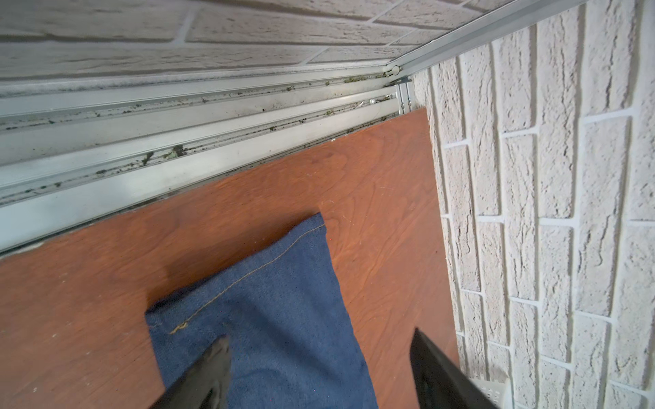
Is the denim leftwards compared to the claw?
Yes

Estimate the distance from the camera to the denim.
211 millimetres

